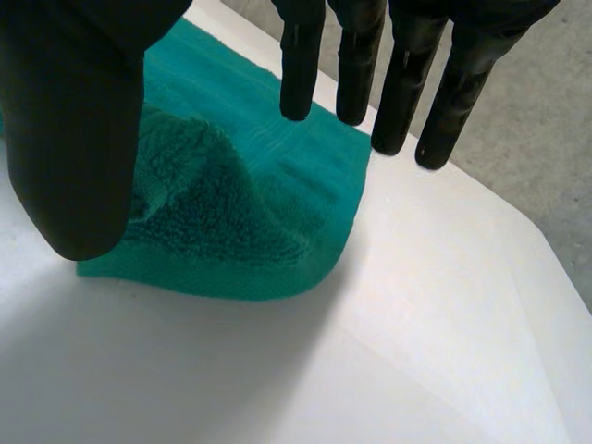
the spot at (559, 66) z distance from camera: 53.9 centimetres.
the spot at (353, 360) camera range: 16.5 centimetres.
the spot at (573, 360) depth estimate: 29.0 centimetres.
the spot at (166, 314) depth estimate: 13.4 centimetres.
the spot at (199, 313) depth (from camera): 14.1 centimetres.
the spot at (322, 360) depth estimate: 15.6 centimetres.
distance the spot at (322, 360) to the spot at (573, 360): 25.7 centimetres.
